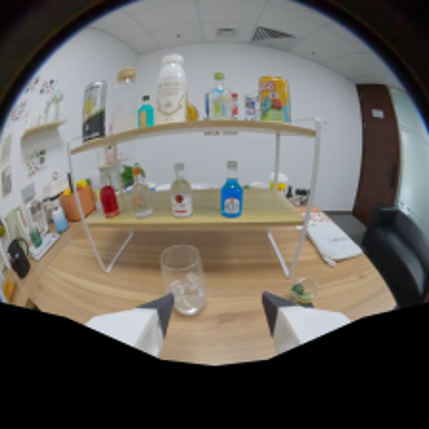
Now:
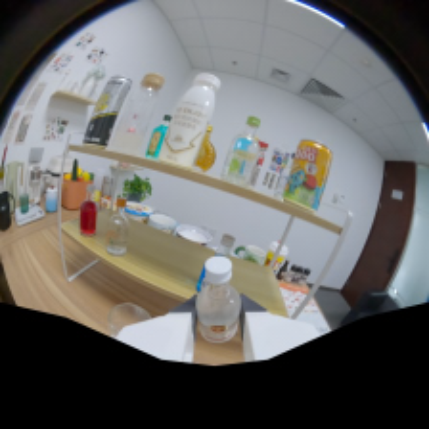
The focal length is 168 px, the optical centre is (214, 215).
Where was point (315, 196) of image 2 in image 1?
[284, 113]
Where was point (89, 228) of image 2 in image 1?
[113, 209]
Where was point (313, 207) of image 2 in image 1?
[286, 121]
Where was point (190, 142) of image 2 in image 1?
[178, 104]
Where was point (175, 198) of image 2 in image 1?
[168, 172]
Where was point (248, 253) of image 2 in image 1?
[253, 188]
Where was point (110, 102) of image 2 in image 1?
[95, 103]
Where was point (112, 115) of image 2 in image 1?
[101, 112]
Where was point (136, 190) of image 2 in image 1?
[131, 178]
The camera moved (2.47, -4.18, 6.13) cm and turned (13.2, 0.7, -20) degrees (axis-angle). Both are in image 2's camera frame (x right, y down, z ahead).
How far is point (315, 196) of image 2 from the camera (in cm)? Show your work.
In image 1: (284, 113)
Lens distortion: too large to triangulate
Estimated depth: about 18.3 cm
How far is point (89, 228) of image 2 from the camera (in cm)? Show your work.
In image 1: (113, 209)
Lens distortion: too large to triangulate
Estimated depth: about 25.3 cm
